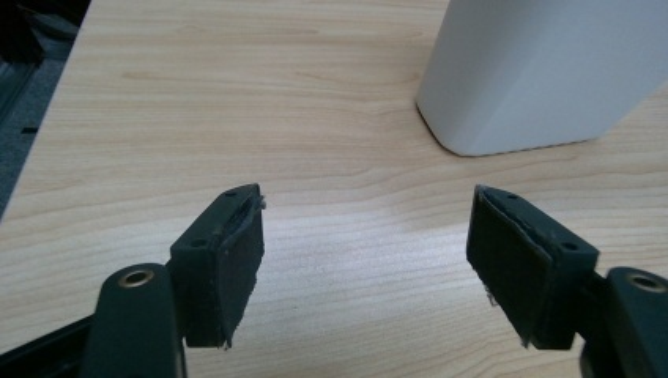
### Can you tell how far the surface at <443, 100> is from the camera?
0.213 metres

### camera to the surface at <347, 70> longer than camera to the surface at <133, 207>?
yes

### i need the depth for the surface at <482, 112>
0.193 metres

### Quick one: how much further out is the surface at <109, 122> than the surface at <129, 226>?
0.035 metres

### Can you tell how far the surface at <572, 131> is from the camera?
0.232 metres

